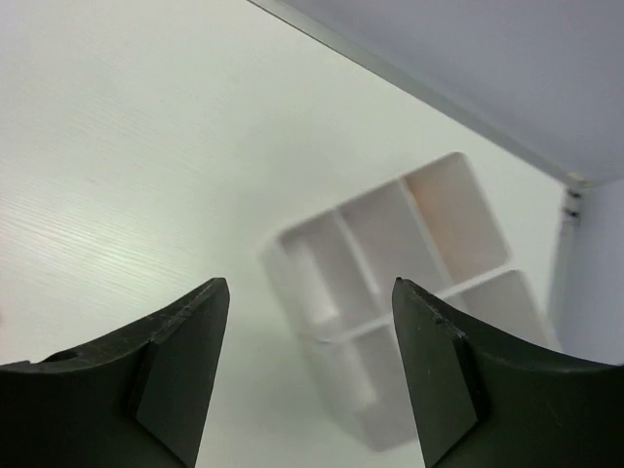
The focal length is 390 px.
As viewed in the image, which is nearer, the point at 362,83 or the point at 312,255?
the point at 312,255

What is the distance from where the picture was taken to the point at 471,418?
7.5 cm

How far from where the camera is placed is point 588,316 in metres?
0.478

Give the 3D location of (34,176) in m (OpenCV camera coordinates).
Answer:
(-0.228, -0.046, 0.316)

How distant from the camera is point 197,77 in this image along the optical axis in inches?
14.69

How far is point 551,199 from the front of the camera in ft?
1.581

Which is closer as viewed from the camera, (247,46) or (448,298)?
(448,298)

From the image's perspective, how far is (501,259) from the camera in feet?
0.996

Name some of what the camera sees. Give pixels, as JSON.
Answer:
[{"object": "white tray", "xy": [343, 331]}]

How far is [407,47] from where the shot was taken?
1.455 feet

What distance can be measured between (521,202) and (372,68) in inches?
9.48

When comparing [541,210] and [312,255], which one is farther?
[541,210]

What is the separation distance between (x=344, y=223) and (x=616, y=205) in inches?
16.11

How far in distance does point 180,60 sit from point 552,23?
35.6cm

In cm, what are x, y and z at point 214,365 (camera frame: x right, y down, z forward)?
(-3.2, 4.6, 13.2)

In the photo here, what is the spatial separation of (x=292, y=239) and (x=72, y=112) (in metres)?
0.224

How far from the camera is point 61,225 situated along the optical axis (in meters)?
0.315

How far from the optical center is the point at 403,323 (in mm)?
131
